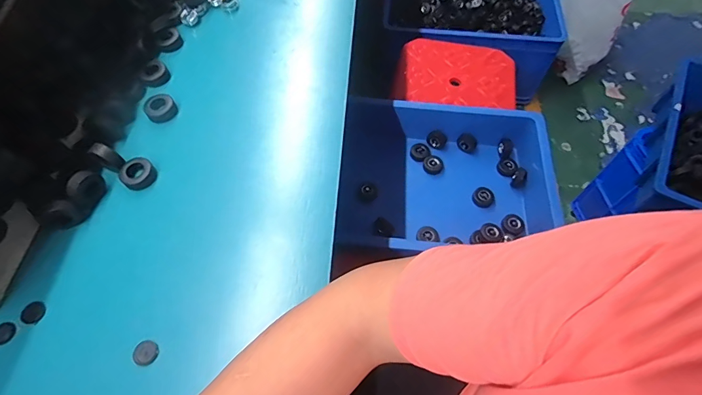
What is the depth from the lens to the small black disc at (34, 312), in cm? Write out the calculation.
Edge pixels: (20, 312), (45, 312)
Physical size across the view: about 2.5 cm
Size in pixels = 45 - 20 = 25 px
Focal length: about 390 px
Depth = focal length * physical size / size in pixels = 390 * 2.5 / 25 = 39.0 cm
